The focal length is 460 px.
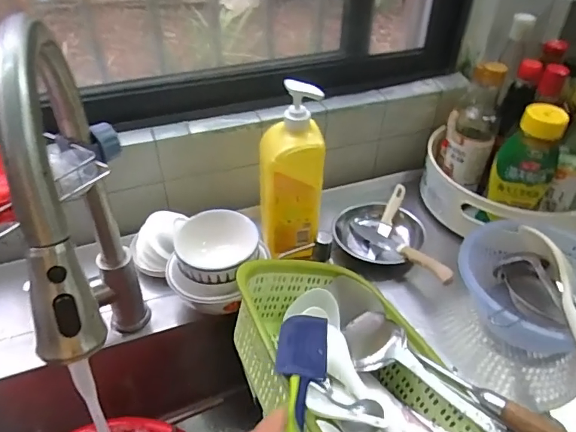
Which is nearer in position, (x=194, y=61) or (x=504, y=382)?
(x=504, y=382)

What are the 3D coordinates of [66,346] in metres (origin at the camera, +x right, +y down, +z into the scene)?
(-0.154, 0.090, 0.314)

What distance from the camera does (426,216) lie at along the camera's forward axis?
33.62 inches

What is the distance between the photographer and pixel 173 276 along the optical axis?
2.063ft

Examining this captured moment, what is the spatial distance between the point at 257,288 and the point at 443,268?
26.9 cm

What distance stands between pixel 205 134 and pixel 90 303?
0.459 m

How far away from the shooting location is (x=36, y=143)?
0.935 feet

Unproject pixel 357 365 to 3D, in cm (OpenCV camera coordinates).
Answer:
(9.0, 19.5, 59.9)

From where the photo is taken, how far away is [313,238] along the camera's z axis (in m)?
0.707

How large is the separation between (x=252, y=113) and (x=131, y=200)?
246 mm

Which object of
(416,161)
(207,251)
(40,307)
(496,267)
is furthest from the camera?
(416,161)

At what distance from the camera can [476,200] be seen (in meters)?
0.737

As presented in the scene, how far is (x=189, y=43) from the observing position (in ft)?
2.653

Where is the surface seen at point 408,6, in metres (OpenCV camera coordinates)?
(0.238, -0.413, 0.911)

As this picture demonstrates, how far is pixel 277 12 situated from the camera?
831 millimetres

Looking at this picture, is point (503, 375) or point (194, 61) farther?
point (194, 61)

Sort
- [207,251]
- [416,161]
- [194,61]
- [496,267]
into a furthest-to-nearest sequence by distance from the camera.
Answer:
[416,161] → [194,61] → [496,267] → [207,251]

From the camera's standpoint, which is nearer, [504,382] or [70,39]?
[504,382]

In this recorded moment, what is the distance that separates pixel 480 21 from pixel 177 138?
0.568 metres

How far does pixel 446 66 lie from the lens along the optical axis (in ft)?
2.888

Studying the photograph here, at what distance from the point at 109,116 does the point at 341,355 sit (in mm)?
477

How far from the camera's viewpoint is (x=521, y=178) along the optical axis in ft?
2.217

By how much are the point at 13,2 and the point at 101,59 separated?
0.140 meters
